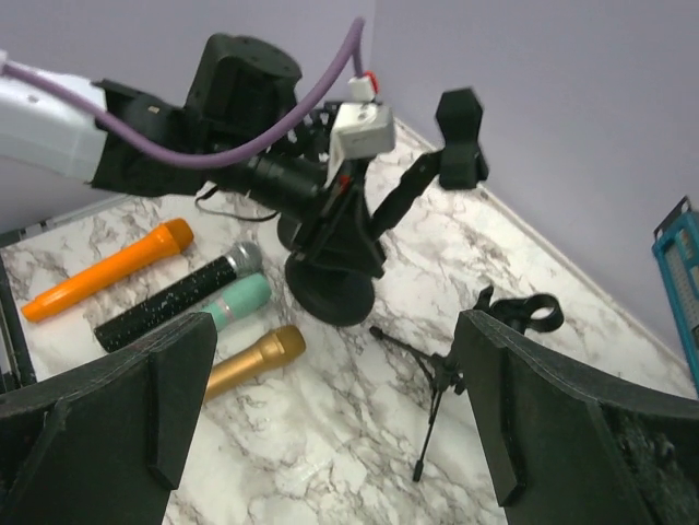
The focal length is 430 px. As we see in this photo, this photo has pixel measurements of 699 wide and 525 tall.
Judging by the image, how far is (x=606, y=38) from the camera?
1.636ft

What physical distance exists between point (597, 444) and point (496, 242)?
0.660 metres

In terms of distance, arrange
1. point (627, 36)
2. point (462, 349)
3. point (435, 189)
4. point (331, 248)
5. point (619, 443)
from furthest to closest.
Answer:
point (435, 189) → point (627, 36) → point (331, 248) → point (462, 349) → point (619, 443)

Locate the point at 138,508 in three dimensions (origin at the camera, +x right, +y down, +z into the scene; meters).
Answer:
(-0.048, 0.055, 0.095)

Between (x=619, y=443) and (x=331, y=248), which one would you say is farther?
(x=331, y=248)

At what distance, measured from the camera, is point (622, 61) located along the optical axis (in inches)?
19.51

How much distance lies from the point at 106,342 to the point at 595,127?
679 mm

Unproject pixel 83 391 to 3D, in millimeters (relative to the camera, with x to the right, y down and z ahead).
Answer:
(-51, 24, 80)

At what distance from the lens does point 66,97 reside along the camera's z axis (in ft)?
0.925

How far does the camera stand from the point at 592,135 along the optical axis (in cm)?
56.4

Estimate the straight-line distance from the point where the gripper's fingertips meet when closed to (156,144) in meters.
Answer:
0.241

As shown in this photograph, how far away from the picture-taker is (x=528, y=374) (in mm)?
91

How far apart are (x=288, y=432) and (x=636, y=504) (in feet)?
1.572

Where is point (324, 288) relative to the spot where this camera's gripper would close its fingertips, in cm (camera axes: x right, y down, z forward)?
(-2.2, 0.5, 29.8)

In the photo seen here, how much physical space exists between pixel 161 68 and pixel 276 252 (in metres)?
0.332

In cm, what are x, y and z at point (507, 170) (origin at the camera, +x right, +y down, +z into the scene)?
(25.9, -15.8, 71.3)

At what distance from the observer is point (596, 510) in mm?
70

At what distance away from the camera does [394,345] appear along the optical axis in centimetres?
54.7

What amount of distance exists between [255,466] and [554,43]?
638 mm

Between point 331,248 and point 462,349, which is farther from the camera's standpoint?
point 331,248

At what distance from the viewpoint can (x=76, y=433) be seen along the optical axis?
0.245 feet

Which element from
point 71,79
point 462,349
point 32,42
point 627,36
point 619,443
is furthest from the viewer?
point 32,42

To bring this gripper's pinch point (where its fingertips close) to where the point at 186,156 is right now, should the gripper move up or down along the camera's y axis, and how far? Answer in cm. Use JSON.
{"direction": "up", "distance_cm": 9.7}

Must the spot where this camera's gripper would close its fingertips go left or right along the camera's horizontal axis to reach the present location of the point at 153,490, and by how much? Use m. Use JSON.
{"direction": "left", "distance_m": 0.042}

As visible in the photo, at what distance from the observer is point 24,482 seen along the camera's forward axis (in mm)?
63

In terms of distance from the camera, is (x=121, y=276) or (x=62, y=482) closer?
(x=62, y=482)

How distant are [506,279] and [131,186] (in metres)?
0.522
